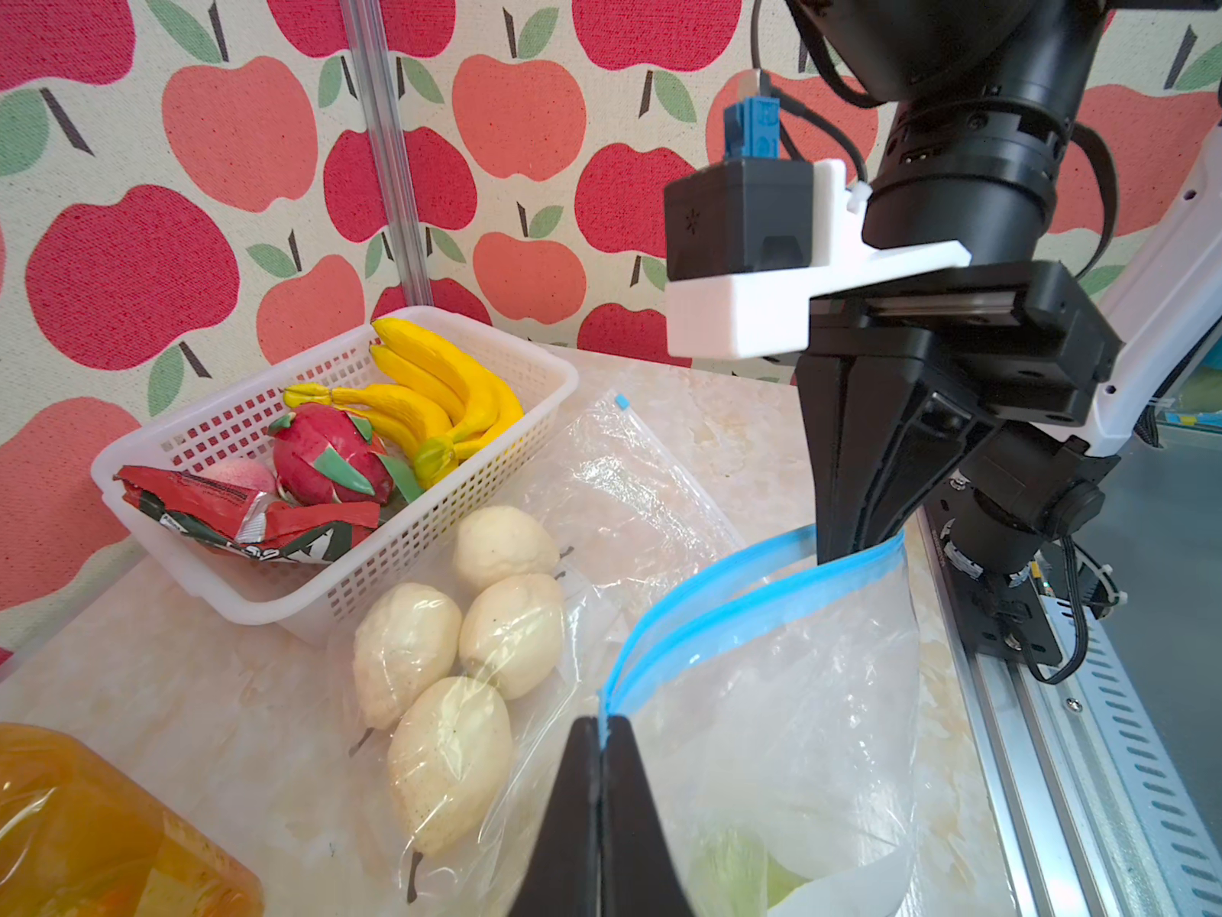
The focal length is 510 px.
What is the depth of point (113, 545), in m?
0.485
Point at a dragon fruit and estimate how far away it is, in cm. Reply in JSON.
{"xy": [328, 469], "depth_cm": 44.8}
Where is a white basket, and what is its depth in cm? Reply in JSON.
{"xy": [302, 597], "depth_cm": 32.1}
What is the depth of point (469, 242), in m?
0.801
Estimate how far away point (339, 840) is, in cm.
31.8
